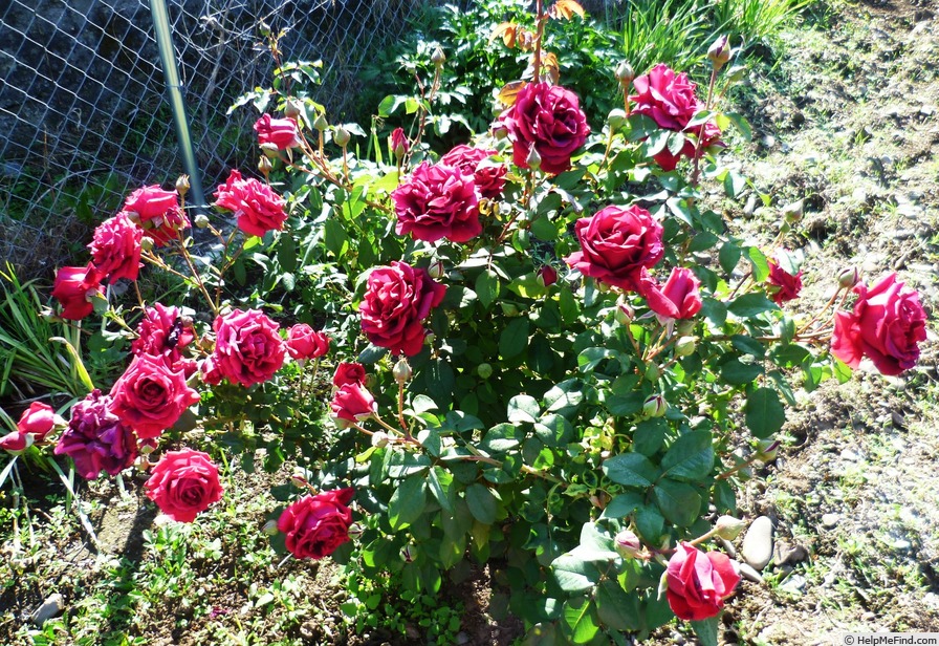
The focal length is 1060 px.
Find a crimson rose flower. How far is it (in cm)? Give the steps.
Location: (881, 327)
Opposite edges: (845, 362), (916, 293)
Size in the image = √((916 − 845)² + (362 − 293)²) = 99 px
Physical size ≈ 9.8 cm
Depth = focal length × physical size ÷ size in the image = 1060 × 9.8 ÷ 99 = 104.9 cm
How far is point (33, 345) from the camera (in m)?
1.877
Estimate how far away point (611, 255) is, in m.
1.063
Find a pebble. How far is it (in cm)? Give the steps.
Location: (758, 543)
Opposite edges: (755, 568), (763, 516)
Size in the image = √((763 − 755)² + (568 − 516)²) = 53 px
Physical size ≈ 7.5 cm
Depth = focal length × physical size ÷ size in the image = 1060 × 7.5 ÷ 53 = 150.0 cm
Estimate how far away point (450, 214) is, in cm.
114.0
